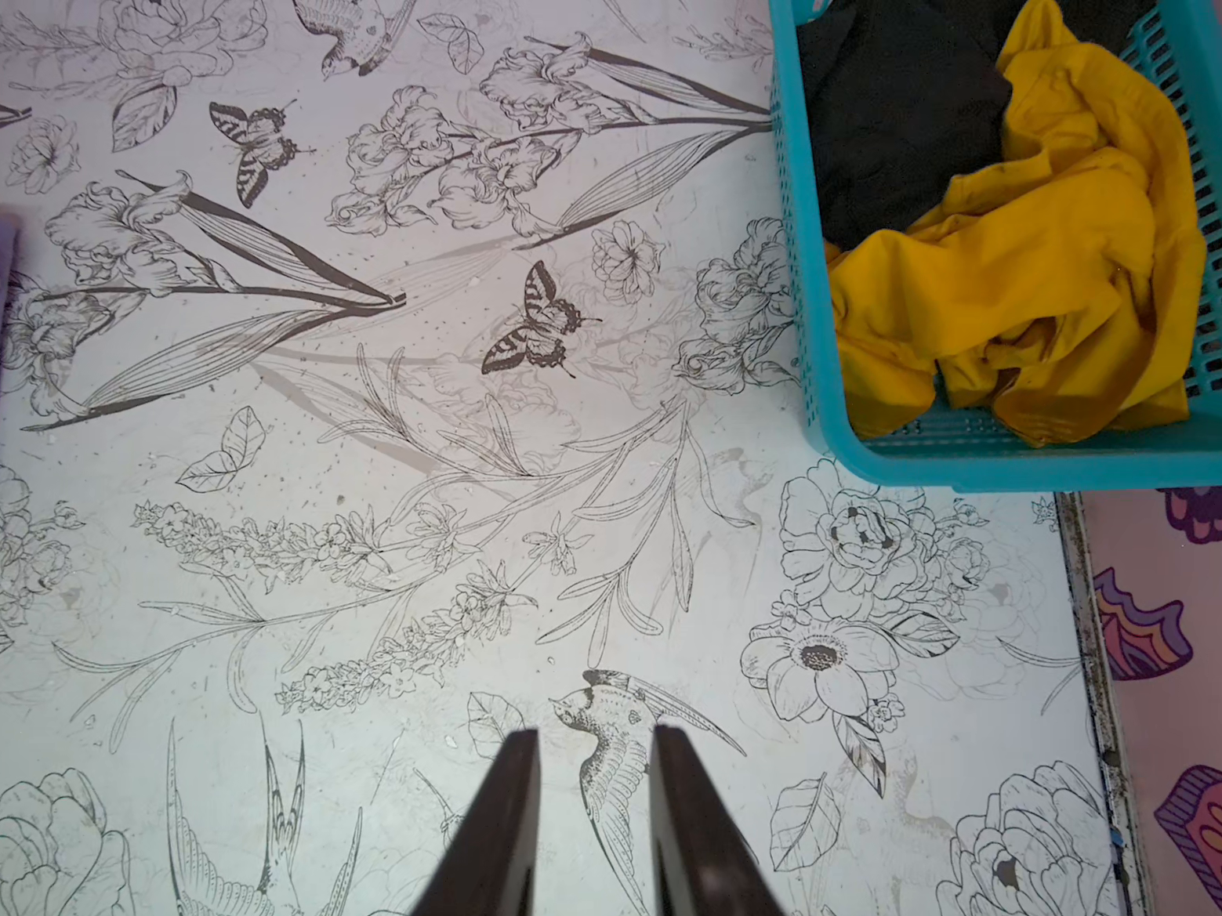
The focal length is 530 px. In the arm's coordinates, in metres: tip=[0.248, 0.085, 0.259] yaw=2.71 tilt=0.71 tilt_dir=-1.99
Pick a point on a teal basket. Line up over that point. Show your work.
Teal basket: pixel (1076, 468)
Spot straight below the gripper: (597, 649)
Error right in the image: about 0.233 m
Error up in the image: about 0.089 m
Image right, in the arm's axes = (cos(yaw), sin(yaw)) = (cos(2.71), sin(2.71)) = (-0.908, 0.418)
Image up, in the arm's axes = (-sin(yaw), cos(yaw)) = (-0.418, -0.908)
Move = error right * image right + error up * image up = 0.233 * (-0.908, 0.418) + 0.089 * (-0.418, -0.908) = (-0.249, 0.017) m
Target = tip + move = (0.248, 0.085) + (-0.249, 0.017) = (-0.001, 0.102) m
Length of the move = sqrt((-0.249)^2 + 0.017^2) = 0.250 m
Lined up before the move (within 0.02 m)? 0.250 >= 0.02, so no
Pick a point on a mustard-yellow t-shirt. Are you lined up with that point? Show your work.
Mustard-yellow t-shirt: pixel (1009, 269)
Spot straight below the gripper: (597, 649)
Error right in the image: about 0.212 m
Error up in the image: about 0.186 m
Image right, in the arm's axes = (cos(yaw), sin(yaw)) = (cos(2.71), sin(2.71)) = (-0.908, 0.418)
Image up, in the arm's axes = (-sin(yaw), cos(yaw)) = (-0.418, -0.908)
Move = error right * image right + error up * image up = 0.212 * (-0.908, 0.418) + 0.186 * (-0.418, -0.908) = (-0.270, -0.080) m
Target = tip + move = (0.248, 0.085) + (-0.270, -0.080) = (-0.022, 0.005) m
Length of the move = sqrt((-0.270)^2 + (-0.080)^2) = 0.282 m
Lined up (within 0.02 m)? 0.282 >= 0.02, so no
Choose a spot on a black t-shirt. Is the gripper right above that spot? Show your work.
Black t-shirt: pixel (897, 139)
Spot straight below the gripper: (597, 649)
Error right in the image: about 0.176 m
Error up in the image: about 0.278 m
Image right, in the arm's axes = (cos(yaw), sin(yaw)) = (cos(2.71), sin(2.71)) = (-0.908, 0.418)
Image up, in the arm's axes = (-sin(yaw), cos(yaw)) = (-0.418, -0.908)
Move = error right * image right + error up * image up = 0.176 * (-0.908, 0.418) + 0.278 * (-0.418, -0.908) = (-0.276, -0.179) m
Target = tip + move = (0.248, 0.085) + (-0.276, -0.179) = (-0.028, -0.094) m
Length of the move = sqrt((-0.276)^2 + (-0.179)^2) = 0.329 m
Lined up (within 0.02 m)? 0.329 >= 0.02, so no
